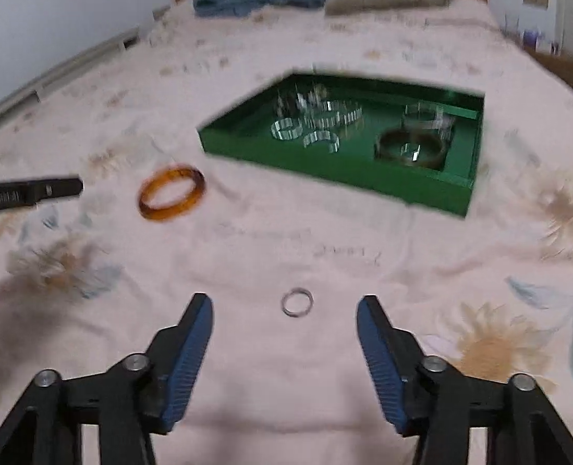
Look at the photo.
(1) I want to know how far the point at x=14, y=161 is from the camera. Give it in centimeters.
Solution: Close to 53.9 cm.
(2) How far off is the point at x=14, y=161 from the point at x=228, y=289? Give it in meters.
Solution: approx 0.703 m
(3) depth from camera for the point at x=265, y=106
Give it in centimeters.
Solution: It's 44.0 cm away.
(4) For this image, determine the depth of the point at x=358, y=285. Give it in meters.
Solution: Roughly 0.211 m.
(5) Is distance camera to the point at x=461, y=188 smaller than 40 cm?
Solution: yes
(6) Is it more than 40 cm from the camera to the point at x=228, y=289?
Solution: no
